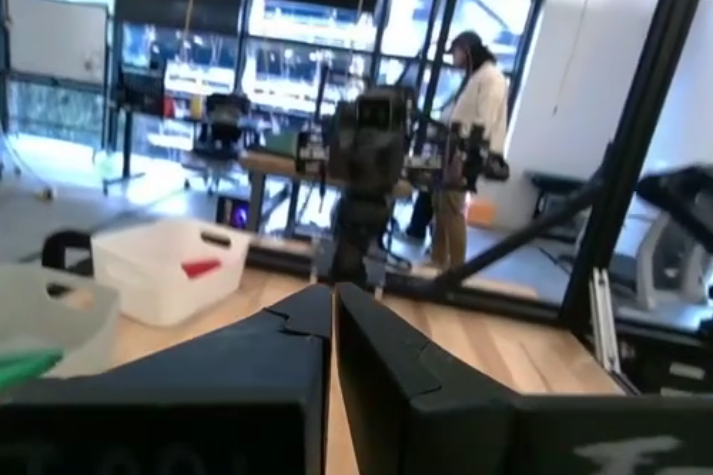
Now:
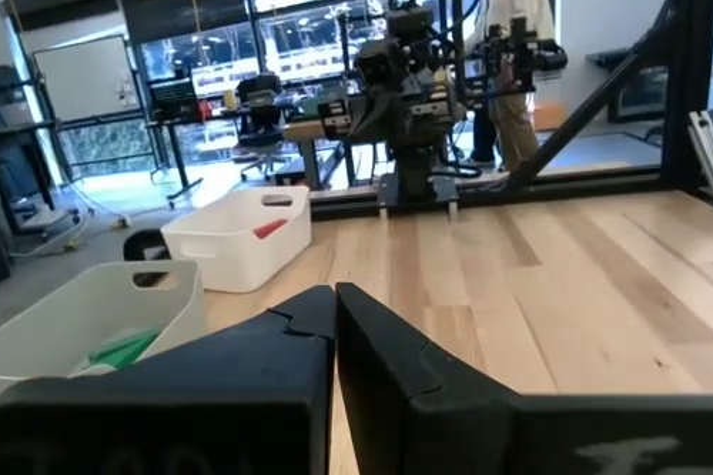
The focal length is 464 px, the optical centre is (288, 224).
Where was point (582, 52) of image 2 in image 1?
[522, 167]
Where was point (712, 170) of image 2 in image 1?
[598, 325]
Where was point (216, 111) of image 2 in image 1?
[179, 113]
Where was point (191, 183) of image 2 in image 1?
[133, 174]
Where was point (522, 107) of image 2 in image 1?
[461, 202]
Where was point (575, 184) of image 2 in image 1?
[488, 302]
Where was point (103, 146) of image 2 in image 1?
[51, 106]
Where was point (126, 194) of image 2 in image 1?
[60, 165]
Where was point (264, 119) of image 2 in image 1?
[224, 135]
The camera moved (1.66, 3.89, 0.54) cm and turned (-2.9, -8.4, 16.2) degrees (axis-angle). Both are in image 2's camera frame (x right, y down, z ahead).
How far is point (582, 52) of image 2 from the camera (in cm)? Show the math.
Same point in image 1: (522, 167)
Lens distortion: small
Corrected for the turn = (522, 167) rotated by (2.9, 8.4, -16.2) degrees = (585, 57)
Disparity in y = 57 - 52 = 5 px, too small to triangulate
Depth ~ 378.1 cm
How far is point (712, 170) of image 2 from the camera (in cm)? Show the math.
Same point in image 1: (598, 325)
Lens distortion: small
Corrected for the turn = (598, 325) rotated by (2.9, 8.4, -16.2) degrees = (721, 201)
Disparity in y = 201 - 170 = 31 px
Pixels from centre = 201 - 224 = -23 px
Depth = (focal length * move down - pixels from centre * move ahead) / disparity = (464 * 3.89 - (-23) * 0.54) / 31 = (1804.96 - (-12.42)) / 31 = 1817.38 / 31 = 58.6 cm
